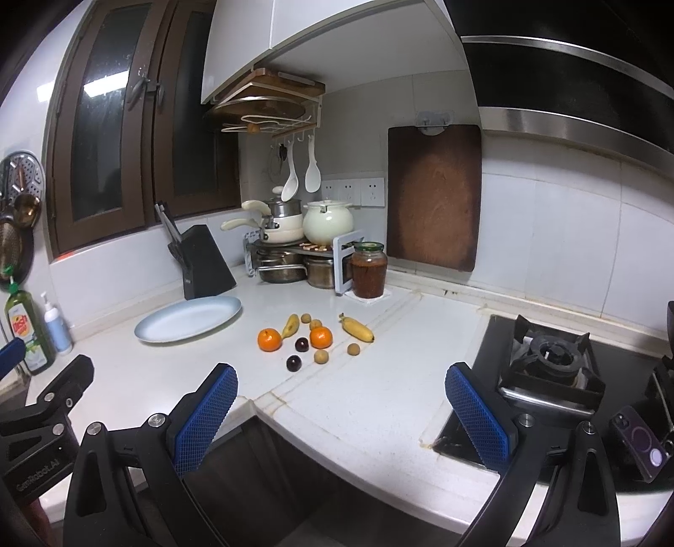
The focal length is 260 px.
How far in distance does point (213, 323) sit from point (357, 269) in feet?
1.33

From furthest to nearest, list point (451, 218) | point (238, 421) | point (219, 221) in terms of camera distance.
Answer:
point (219, 221), point (451, 218), point (238, 421)

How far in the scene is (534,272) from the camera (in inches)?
21.04

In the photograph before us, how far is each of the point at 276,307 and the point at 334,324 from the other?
185 millimetres

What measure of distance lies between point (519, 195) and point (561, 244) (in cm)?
16.4

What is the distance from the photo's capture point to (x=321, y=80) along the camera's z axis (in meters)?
0.60

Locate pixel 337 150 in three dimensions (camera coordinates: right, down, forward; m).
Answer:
(-0.010, -0.468, 0.786)

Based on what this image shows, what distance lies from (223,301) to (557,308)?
0.92 m

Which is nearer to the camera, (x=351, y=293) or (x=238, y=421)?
(x=238, y=421)

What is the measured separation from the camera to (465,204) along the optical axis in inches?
22.80

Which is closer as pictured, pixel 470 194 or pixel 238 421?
pixel 238 421

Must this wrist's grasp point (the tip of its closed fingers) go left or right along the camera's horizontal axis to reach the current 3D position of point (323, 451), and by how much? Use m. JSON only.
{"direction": "left", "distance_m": 0.023}

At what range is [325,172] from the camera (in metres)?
0.84

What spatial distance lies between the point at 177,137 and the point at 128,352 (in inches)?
28.08

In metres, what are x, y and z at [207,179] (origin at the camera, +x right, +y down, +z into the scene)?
(-0.494, -0.409, 0.807)

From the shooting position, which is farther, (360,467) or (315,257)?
(315,257)

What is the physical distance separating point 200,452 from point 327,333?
1.425ft

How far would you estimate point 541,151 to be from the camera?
41.7cm

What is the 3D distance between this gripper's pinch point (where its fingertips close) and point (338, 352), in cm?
37.5

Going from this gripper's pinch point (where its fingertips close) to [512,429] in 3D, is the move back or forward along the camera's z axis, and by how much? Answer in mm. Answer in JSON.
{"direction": "back", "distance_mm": 69}

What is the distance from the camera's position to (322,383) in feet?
1.34

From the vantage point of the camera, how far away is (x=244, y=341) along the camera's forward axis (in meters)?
0.53

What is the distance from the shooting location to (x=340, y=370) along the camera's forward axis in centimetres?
44.1

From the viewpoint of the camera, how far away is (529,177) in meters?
0.46

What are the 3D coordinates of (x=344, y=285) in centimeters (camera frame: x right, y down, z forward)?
(1.2, -1.3, 74.1)

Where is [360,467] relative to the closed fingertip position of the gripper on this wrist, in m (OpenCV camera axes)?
(0.023, 0.177, 0.130)

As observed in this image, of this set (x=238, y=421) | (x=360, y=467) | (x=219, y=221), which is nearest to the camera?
(x=360, y=467)
